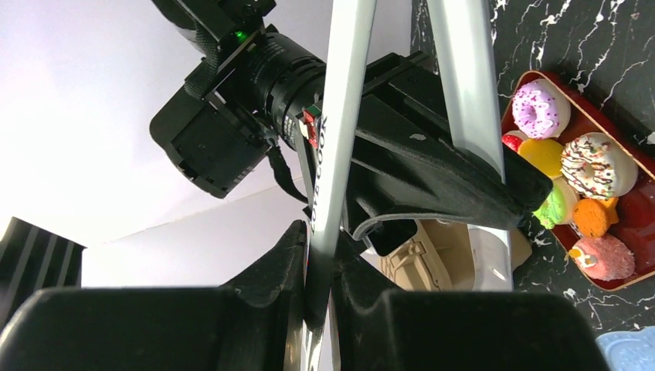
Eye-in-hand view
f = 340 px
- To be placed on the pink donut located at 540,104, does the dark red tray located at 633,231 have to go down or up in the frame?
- Up
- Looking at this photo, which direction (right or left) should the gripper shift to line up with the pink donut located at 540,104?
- Right
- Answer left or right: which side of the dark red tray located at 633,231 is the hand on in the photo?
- Left
